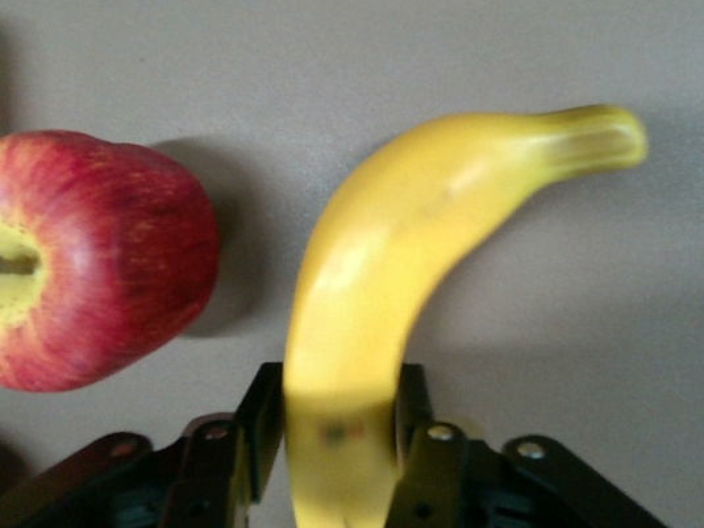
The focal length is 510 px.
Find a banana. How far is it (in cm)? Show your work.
Pixel: (428, 198)
Opposite edges: (287, 459), (532, 114)
Size in the image = √((532 - 287)² + (459 - 114)²) = 423 px
Real size ≈ 11.2 cm
Depth = focal length × real size / size in the image = 510 × 11.2 / 423 = 13.5 cm
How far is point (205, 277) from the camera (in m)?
0.150
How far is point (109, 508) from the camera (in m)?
0.101
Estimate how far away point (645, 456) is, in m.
0.156
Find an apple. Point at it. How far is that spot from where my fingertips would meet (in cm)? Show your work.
Where the fingertips would meet: pixel (340, 410), depth ≈ 16.4 cm
Apple: pixel (83, 237), depth ≈ 11.6 cm
Ahead = object depth - fingertip depth = 11.6 - 16.4 = -4.8 cm
Right of the fingertips ≈ -5.6 cm
Down from the fingertips ≈ -5.8 cm
Straight-line distance = √(ahead² + right² + down²) = √((-4.8)² + (-5.6)² + (-5.8)²) = 9.4 cm
